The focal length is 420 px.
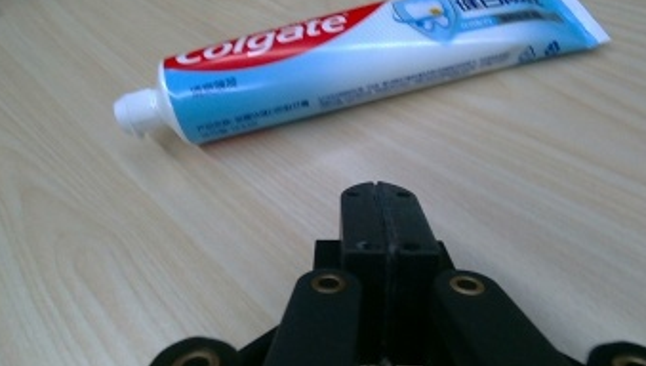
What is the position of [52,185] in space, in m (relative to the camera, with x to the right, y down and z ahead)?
(-0.125, 0.001, 0.194)

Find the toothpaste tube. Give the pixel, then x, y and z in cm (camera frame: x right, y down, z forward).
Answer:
[359,46], at (1.5, -5.5, 16.8)

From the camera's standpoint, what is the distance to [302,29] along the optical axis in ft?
0.562

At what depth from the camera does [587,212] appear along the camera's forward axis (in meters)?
0.142

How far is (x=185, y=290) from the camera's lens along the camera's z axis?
15.4cm

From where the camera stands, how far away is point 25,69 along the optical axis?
0.249 m

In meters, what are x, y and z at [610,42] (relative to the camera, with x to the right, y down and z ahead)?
(0.128, -0.062, 0.180)

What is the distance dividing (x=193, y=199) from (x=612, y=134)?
16.9 centimetres

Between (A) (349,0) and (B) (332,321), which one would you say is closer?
(B) (332,321)

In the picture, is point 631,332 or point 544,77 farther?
point 544,77

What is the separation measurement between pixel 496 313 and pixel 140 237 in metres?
0.148

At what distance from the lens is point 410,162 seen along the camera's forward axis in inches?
6.51

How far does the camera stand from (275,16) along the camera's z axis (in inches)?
9.13

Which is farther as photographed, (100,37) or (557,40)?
(100,37)

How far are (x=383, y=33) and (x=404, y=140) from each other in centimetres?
4.4

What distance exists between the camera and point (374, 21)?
0.561 feet

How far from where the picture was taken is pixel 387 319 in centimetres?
7.7

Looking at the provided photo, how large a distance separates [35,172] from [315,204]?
5.53 inches
